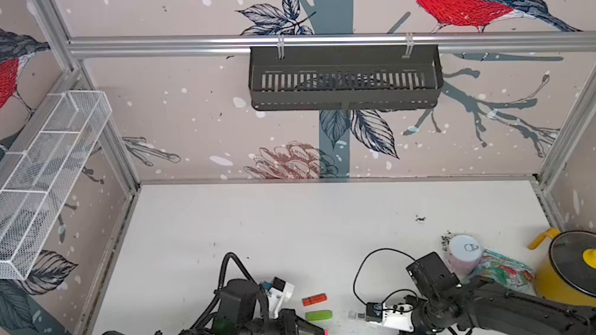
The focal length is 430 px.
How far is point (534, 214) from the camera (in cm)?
117.6
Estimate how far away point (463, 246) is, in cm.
101.0
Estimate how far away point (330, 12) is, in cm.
93.2
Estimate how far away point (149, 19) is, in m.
0.93
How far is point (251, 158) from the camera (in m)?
1.23
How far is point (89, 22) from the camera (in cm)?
92.6
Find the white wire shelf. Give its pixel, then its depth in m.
(40, 168), 0.826 m
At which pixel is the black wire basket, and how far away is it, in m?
(352, 76), 1.077 m
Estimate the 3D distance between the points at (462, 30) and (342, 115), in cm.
33.8
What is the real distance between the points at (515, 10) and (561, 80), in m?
0.23
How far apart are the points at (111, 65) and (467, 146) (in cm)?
92.9
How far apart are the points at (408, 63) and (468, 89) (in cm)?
21.1
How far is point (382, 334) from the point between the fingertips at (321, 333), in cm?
15.5
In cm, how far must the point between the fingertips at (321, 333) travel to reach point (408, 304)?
17.9
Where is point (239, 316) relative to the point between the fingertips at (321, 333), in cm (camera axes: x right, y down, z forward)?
-14.3, -6.2, -12.1
